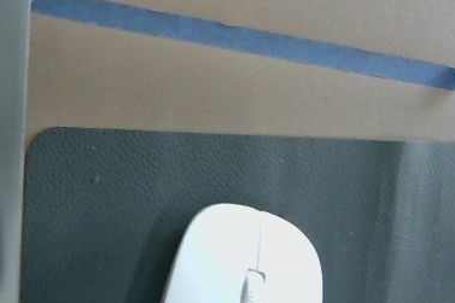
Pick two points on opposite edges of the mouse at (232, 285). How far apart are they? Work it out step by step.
True size ≈ 5.7 cm
Opposite edges: (167, 285), (321, 285)
Size in the image = 321 − 167 = 154 px
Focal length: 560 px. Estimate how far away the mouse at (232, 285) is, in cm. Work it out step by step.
Depth = focal length × true size ÷ size in the image = 560 × 5.7 ÷ 154 = 20.7 cm
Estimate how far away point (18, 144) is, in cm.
19.2
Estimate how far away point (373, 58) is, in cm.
23.3
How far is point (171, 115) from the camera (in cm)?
21.3
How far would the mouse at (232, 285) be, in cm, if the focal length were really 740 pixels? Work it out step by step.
Depth = focal length × true size ÷ size in the image = 740 × 5.7 ÷ 154 = 27.4 cm
